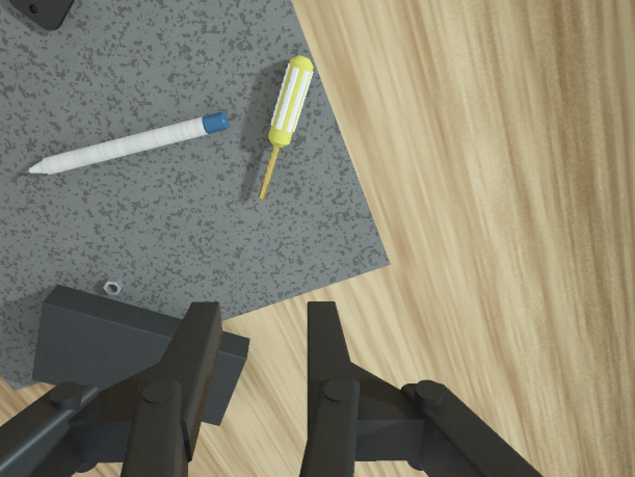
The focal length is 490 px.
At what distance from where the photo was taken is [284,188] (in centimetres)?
27.8

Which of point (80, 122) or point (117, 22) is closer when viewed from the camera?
point (117, 22)

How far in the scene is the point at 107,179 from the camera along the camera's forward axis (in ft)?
0.90

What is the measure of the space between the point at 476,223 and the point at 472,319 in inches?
2.79

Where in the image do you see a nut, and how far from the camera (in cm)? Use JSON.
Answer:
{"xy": [110, 288], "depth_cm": 30.5}

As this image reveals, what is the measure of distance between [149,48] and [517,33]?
183mm

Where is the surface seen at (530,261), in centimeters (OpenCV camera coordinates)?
(13.2, 1.4, 30.4)

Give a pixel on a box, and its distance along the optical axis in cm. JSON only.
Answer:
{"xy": [120, 345], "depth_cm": 30.2}

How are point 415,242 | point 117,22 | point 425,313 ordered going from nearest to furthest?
1. point 117,22
2. point 415,242
3. point 425,313

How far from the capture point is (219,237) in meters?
0.29

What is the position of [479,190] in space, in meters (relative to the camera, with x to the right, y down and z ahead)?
(0.093, -0.028, 0.281)

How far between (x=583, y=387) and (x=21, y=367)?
1.304 ft

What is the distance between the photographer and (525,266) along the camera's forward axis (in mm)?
306

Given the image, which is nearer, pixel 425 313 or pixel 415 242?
pixel 415 242

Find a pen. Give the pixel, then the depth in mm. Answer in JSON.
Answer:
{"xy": [131, 143], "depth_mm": 255}

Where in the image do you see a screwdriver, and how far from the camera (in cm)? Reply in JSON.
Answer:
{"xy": [287, 111], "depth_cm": 24.5}

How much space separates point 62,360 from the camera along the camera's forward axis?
306mm

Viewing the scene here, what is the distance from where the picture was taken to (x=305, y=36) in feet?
0.79

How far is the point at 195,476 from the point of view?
39.3cm

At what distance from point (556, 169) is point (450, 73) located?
85 mm

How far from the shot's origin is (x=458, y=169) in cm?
27.5
